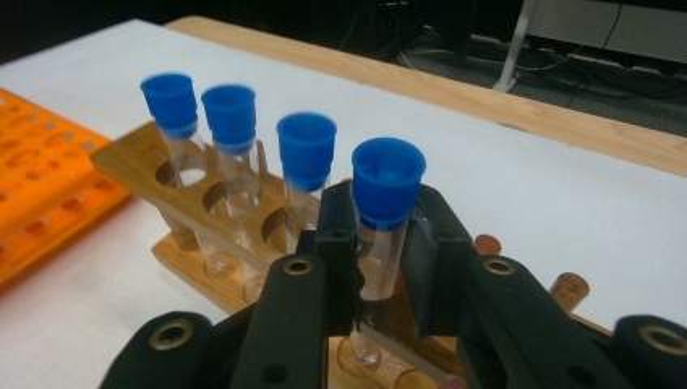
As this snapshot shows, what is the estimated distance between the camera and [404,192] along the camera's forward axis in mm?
67

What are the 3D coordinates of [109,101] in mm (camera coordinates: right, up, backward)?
(-240, 95, -359)

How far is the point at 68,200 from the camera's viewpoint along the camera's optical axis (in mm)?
214

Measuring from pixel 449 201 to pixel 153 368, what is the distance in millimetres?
223

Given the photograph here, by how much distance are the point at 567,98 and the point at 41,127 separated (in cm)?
183.1

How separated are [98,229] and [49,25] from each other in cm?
112.6

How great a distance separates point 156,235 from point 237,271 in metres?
0.08

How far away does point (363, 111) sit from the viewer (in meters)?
0.33

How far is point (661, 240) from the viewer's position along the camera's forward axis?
0.717 ft

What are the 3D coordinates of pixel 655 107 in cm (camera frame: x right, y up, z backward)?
(132.8, 36.6, -148.6)

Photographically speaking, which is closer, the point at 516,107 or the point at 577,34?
the point at 516,107

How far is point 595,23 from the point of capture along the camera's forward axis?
1304 millimetres

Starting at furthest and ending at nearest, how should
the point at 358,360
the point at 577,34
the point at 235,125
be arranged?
the point at 577,34 > the point at 358,360 > the point at 235,125

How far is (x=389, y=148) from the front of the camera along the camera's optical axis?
0.07 m

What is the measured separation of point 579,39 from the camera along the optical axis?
1.36 meters

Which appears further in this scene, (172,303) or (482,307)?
(172,303)

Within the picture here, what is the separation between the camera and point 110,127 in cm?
32.5
